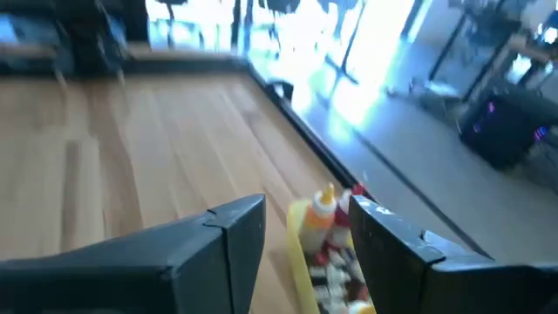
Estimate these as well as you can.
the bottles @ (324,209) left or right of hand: right
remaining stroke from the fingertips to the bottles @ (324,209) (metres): 0.19
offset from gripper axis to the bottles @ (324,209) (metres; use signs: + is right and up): 0.03, -0.11
